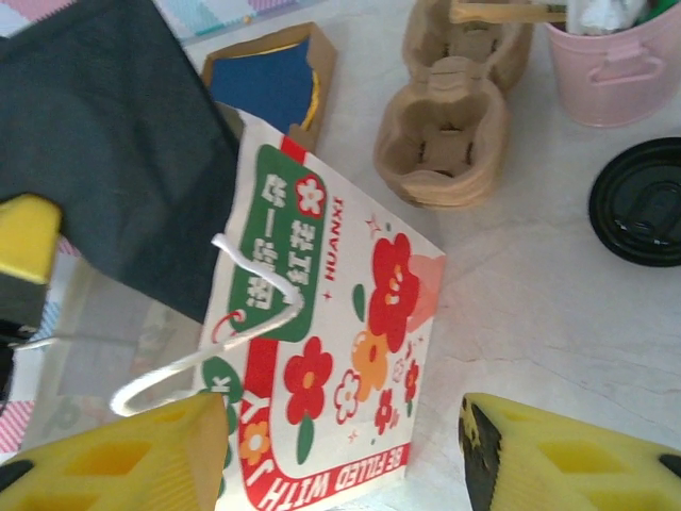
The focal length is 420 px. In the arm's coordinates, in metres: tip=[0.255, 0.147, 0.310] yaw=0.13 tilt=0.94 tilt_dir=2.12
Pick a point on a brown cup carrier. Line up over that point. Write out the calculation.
Brown cup carrier: pixel (452, 117)
Spot straight below the gripper: (525, 416)
Gap right in the image ~ -0.012 m
Gap up in the image ~ 0.254 m
Image right, in the arm's axes = (cos(yaw), sin(yaw)) = (cos(0.13), sin(0.13)) = (0.992, 0.130)
Image up, in the arm's axes = (-sin(yaw), cos(yaw)) = (-0.130, 0.992)
Move = gap right * image right + gap up * image up = -0.012 * (0.992, 0.130) + 0.254 * (-0.130, 0.992) = (-0.045, 0.250) m
Target = tip + move = (0.255, 0.147) + (-0.045, 0.250) = (0.210, 0.397) m
Distance to move = sqrt((-0.045)**2 + 0.250**2) = 0.254 m
Lined up before moving (within 0.02 m)? 0.254 >= 0.02, so no
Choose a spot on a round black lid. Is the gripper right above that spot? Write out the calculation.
Round black lid: pixel (642, 202)
Spot straight below the gripper: (525, 416)
Gap right in the image ~ 0.109 m
Gap up in the image ~ 0.147 m
Image right, in the arm's axes = (cos(yaw), sin(yaw)) = (cos(0.13), sin(0.13)) = (0.992, 0.130)
Image up, in the arm's axes = (-sin(yaw), cos(yaw)) = (-0.130, 0.992)
Move = gap right * image right + gap up * image up = 0.109 * (0.992, 0.130) + 0.147 * (-0.130, 0.992) = (0.089, 0.160) m
Target = tip + move = (0.255, 0.147) + (0.089, 0.160) = (0.344, 0.307) m
Distance to move = sqrt(0.089**2 + 0.160**2) = 0.183 m
Lined up (within 0.02 m)? 0.183 >= 0.02, so no
